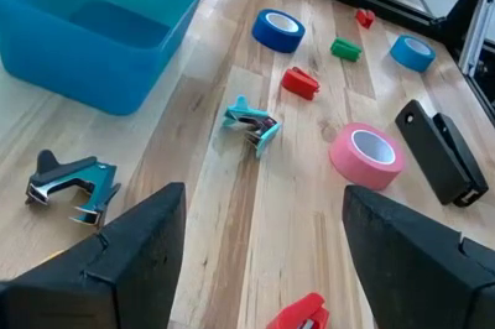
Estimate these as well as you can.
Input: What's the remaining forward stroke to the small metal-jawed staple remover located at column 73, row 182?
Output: Along the gripper's pointing direction, the small metal-jawed staple remover located at column 73, row 182 lies ahead of the fingertips by 11.7 centimeters.
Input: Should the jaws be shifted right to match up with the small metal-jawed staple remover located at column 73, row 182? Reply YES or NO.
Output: NO
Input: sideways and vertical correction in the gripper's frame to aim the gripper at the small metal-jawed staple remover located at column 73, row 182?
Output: The in-plane displacement from the gripper axis to the small metal-jawed staple remover located at column 73, row 182 amounts to 10.4 centimeters to the left and 4.9 centimeters down.
